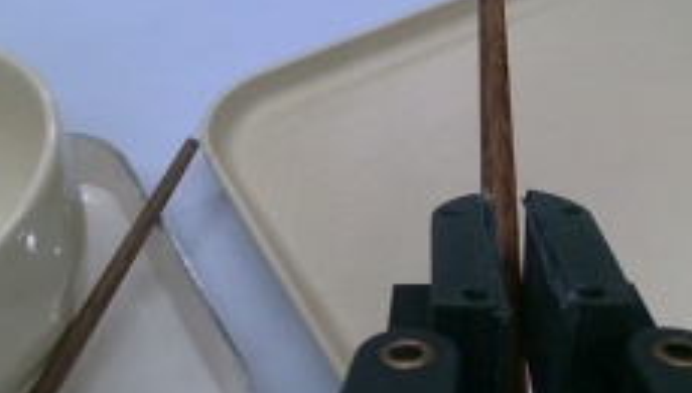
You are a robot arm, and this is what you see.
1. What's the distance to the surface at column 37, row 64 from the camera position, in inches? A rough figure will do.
12 in
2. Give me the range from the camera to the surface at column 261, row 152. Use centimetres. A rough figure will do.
25 cm
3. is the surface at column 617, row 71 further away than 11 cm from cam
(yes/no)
Yes
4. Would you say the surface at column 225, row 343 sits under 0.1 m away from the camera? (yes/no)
No
